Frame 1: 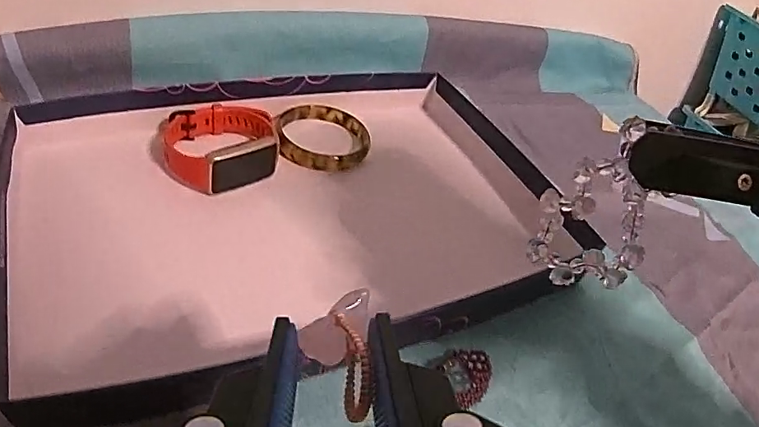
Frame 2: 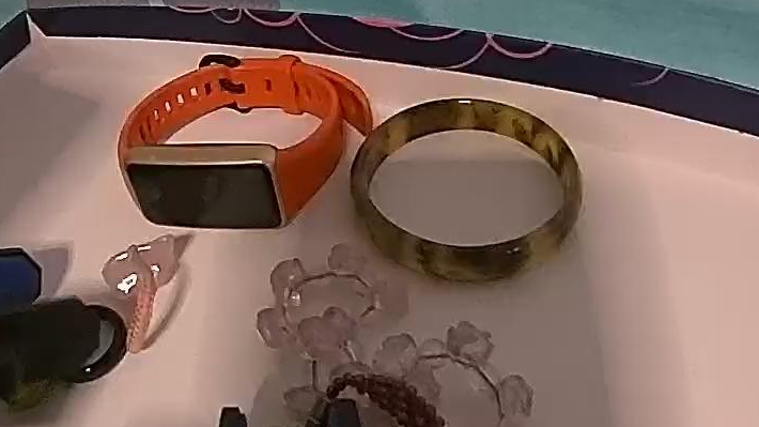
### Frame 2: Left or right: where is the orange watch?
left

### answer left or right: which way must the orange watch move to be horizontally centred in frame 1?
right

